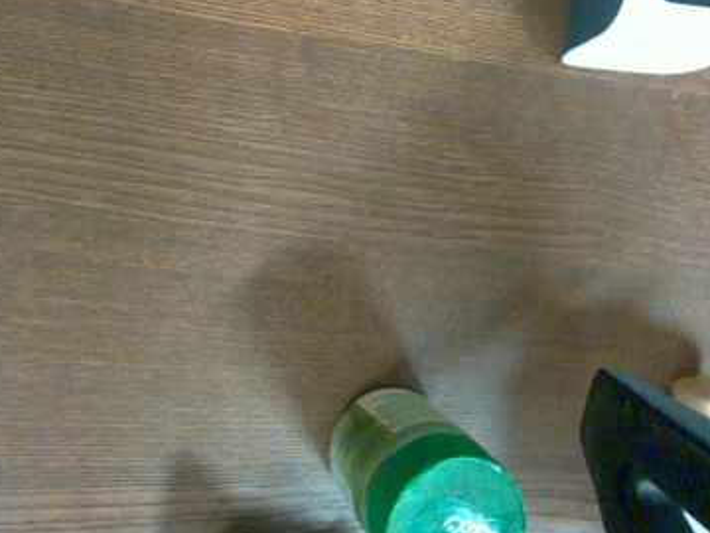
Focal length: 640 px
In this wrist-cam shot, is the green-lidded jar right of the fingers? (yes/no)
Yes
Measure how far the green-lidded jar sits above or below the gripper's centerline in the wrist view. Report lengths in millimeters.
down by 164
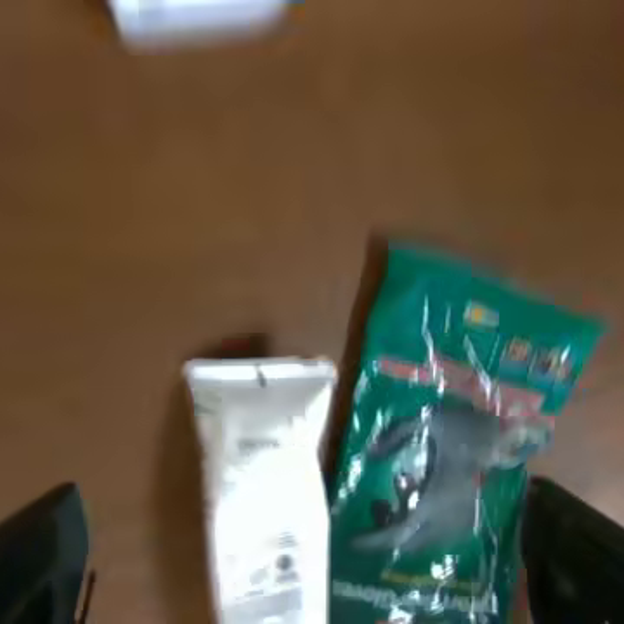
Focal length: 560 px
In this wrist-cam shot, is the green packet right of the fingers? (yes/no)
Yes
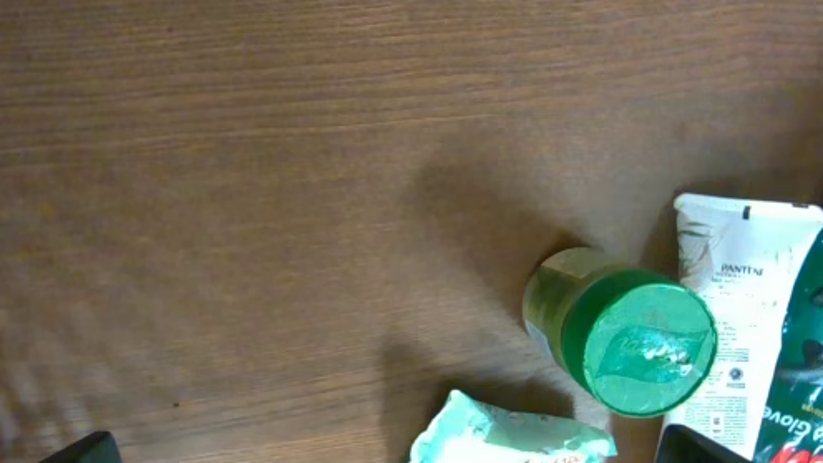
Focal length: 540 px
In this wrist-cam shot, is the green-lidded jar right of the fingers? (yes/no)
Yes
